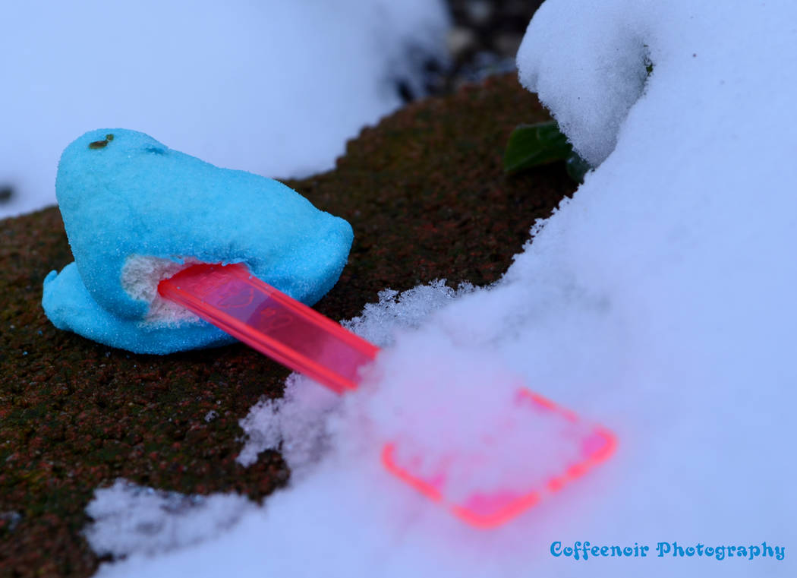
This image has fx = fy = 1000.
Determine whether the surface at (17,426) is positioned farther from the camera than the green leaf at (535,146).
A: Yes
B: No
B
How much distance lies between the green leaf at (535,146) and the pink translucent plastic at (339,375), point to point?
A: 4.5 centimetres
B: 7.5 centimetres
C: 2.7 centimetres
D: 1.6 centimetres
B
Calculate the distance from the surface at (712,339) to the blue marshmallow candy at (173,231).
A: 4.1 centimetres
B: 8.0 centimetres
C: 15.3 centimetres
D: 2.2 centimetres
B
